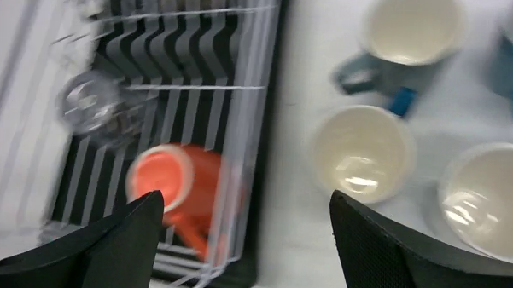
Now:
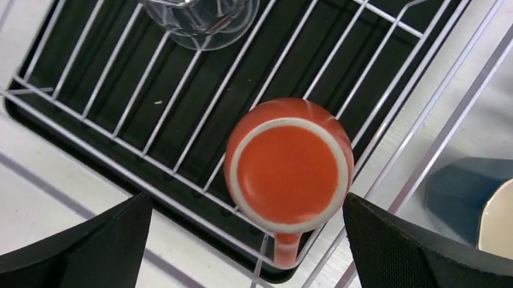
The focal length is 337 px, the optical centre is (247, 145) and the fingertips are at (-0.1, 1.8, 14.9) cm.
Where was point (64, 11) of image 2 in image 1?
[62, 181]
